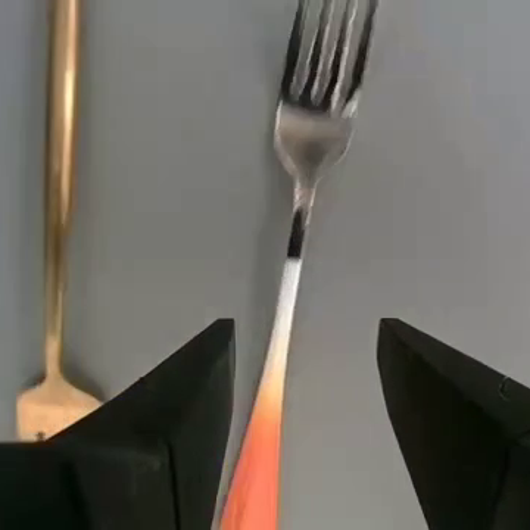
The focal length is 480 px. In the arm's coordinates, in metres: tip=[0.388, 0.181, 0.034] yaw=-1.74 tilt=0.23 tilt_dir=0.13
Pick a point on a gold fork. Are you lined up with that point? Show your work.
Gold fork: pixel (58, 223)
Going straight down, the gripper lands at: (319, 311)
Gap right in the picture ≈ -0.073 m
Gap up in the picture ≈ 0.026 m
Picture right, in the arm's axes = (cos(yaw), sin(yaw)) = (cos(-1.74), sin(-1.74)) = (-0.168, -0.986)
Picture up, in the arm's axes = (-sin(yaw), cos(yaw)) = (0.986, -0.168)
Move = gap right × picture right + gap up × picture up = -0.073 × (-0.168, -0.986) + 0.026 × (0.986, -0.168) = (0.038, 0.068) m
New position = tip + move = (0.388, 0.181) + (0.038, 0.068) = (0.426, 0.249) m
Distance to move = √(0.038² + 0.068²) = 0.078 m
Lined up (within 0.02 m)? 0.078 ≥ 0.02, so no
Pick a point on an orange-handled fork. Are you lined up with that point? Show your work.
Orange-handled fork: pixel (290, 267)
Going straight down, the gripper lands at: (319, 311)
Gap right in the picture ≈ -0.008 m
Gap up in the picture ≈ 0.014 m
Picture right, in the arm's axes = (cos(yaw), sin(yaw)) = (cos(-1.74), sin(-1.74)) = (-0.168, -0.986)
Picture up, in the arm's axes = (-sin(yaw), cos(yaw)) = (0.986, -0.168)
Move = gap right × picture right + gap up × picture up = -0.008 × (-0.168, -0.986) + 0.014 × (0.986, -0.168) = (0.015, 0.006) m
New position = tip + move = (0.388, 0.181) + (0.015, 0.006) = (0.403, 0.187) m
Distance to move = √(0.015² + 0.006²) = 0.016 m
Lined up (within 0.02 m)? 0.016 < 0.02, so yes
